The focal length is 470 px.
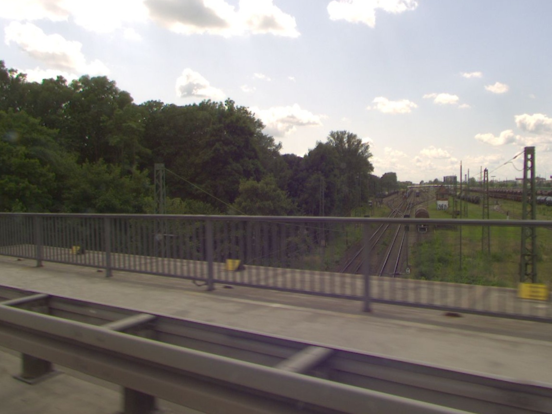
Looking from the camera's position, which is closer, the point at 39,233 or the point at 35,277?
the point at 35,277

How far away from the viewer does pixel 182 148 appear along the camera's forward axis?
68.9 m

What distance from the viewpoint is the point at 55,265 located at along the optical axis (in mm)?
9362

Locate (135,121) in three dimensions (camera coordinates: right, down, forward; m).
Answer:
(-17.13, -10.06, 58.76)

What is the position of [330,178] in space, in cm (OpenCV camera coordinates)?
(904, -443, 7726)

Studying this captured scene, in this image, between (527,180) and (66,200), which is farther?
(66,200)

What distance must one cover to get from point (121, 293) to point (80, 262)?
11.7 feet

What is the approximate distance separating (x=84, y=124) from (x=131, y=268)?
54703 mm

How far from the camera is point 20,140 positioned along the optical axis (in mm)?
47197

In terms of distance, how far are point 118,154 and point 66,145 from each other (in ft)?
21.9

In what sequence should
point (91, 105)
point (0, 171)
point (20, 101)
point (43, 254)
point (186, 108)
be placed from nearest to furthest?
point (43, 254) → point (0, 171) → point (20, 101) → point (91, 105) → point (186, 108)

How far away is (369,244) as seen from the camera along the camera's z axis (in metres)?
4.97

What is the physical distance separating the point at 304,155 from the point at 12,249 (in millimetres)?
70180

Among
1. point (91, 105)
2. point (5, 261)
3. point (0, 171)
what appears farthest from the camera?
point (91, 105)

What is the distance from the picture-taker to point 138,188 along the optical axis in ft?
162

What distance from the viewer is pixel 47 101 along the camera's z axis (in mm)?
58686

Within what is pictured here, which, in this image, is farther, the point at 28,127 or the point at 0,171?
the point at 28,127

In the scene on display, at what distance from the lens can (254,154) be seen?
7336 centimetres

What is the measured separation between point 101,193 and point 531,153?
122 feet

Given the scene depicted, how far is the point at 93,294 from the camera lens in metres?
6.72

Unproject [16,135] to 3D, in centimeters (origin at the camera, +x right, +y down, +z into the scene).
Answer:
(-2324, -621, 4390)

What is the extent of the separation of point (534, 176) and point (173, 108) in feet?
192

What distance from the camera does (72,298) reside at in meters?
6.50
